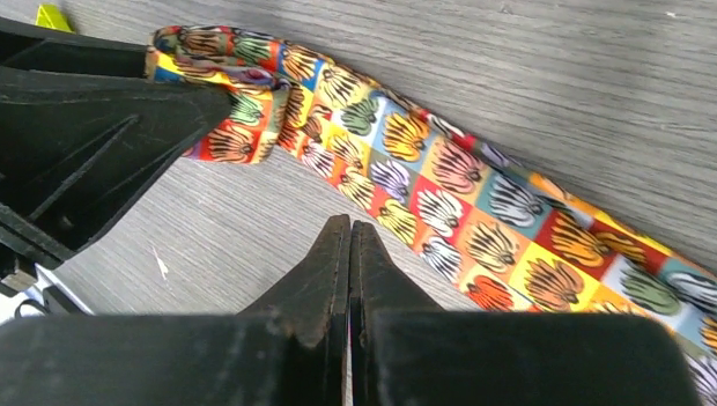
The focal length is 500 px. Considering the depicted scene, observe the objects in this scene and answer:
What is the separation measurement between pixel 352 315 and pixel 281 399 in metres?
0.04

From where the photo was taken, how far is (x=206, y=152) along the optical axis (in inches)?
8.16

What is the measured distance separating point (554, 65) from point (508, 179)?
39 mm

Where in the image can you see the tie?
[468,203]

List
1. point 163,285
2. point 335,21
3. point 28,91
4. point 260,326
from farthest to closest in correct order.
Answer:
point 163,285 → point 335,21 → point 28,91 → point 260,326

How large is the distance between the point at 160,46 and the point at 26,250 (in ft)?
0.28

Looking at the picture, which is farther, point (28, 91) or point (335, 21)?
point (335, 21)

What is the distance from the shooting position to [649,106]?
139mm

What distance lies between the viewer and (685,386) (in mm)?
32

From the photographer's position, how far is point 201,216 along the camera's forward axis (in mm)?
296

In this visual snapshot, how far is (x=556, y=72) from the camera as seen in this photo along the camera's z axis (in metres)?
0.15

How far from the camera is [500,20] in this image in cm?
15.7

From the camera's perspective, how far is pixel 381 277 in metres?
0.10

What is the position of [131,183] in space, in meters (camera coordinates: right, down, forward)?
(-0.084, -0.007, 0.185)

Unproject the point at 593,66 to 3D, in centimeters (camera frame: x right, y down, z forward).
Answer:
(7.0, -4.0, 14.5)

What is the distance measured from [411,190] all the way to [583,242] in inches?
2.41

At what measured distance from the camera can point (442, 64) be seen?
0.571 ft

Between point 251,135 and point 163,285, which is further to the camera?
point 163,285
